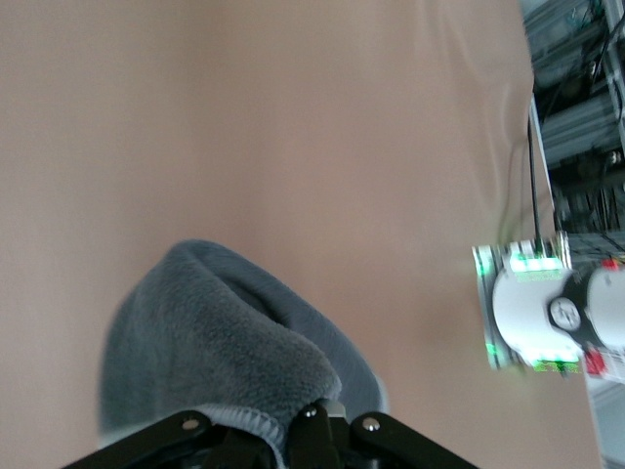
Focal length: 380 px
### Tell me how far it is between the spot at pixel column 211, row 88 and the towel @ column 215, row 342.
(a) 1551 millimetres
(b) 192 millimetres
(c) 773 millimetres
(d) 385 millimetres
(d) 385 millimetres

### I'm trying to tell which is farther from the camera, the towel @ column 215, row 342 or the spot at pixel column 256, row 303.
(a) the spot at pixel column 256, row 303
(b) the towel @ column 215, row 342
(a) the spot at pixel column 256, row 303

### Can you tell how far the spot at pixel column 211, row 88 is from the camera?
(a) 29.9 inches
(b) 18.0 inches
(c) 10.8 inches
(b) 18.0 inches

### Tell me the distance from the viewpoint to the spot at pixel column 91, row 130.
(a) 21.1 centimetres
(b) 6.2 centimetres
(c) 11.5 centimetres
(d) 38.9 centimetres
(d) 38.9 centimetres

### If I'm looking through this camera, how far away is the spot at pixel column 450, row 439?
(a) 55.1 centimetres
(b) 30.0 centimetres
(a) 55.1 centimetres

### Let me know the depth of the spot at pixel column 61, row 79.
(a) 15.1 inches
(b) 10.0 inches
(a) 15.1 inches

